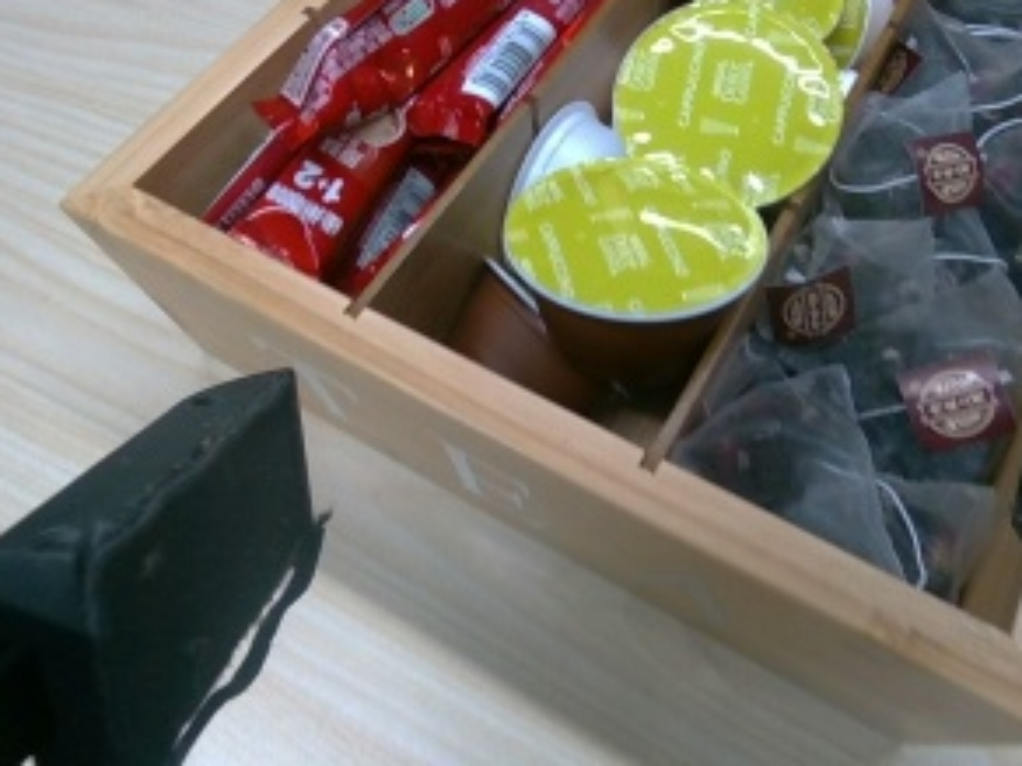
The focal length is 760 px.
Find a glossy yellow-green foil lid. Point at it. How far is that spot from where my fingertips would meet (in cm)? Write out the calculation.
Where the fingertips would meet: pixel (653, 390), depth ≈ 11.2 cm
Glossy yellow-green foil lid: pixel (635, 239), depth ≈ 15.1 cm
Forward = object depth − fingertip depth = 15.1 − 11.2 = 3.9 cm
Right of the fingertips ≈ -0.1 cm
Down from the fingertips ≈ -2.8 cm
Distance = √(forward² + right² + down²) = √(3.9² + (-0.1)² + (-2.8)²) = 4.8 cm
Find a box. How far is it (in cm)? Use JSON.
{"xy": [964, 673], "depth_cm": 12.7}
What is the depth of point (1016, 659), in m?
0.128
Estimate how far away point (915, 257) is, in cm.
18.0
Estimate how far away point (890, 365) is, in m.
0.181
